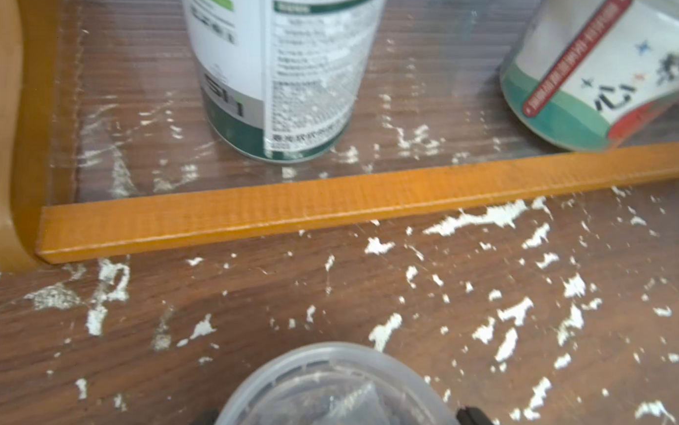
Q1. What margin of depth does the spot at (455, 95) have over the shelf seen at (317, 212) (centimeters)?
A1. 7.5 centimeters

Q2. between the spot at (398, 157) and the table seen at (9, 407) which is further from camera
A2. the spot at (398, 157)

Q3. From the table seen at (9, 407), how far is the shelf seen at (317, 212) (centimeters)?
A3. 13.4 centimeters

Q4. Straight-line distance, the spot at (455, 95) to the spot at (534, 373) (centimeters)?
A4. 15.6 centimeters

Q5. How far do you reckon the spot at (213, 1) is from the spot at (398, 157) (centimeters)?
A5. 12.1 centimeters

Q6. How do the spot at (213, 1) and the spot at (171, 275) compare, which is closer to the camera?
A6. the spot at (213, 1)

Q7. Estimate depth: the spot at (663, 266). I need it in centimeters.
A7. 20.1 centimeters

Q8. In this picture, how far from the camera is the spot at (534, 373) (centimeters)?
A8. 16.0 centimeters

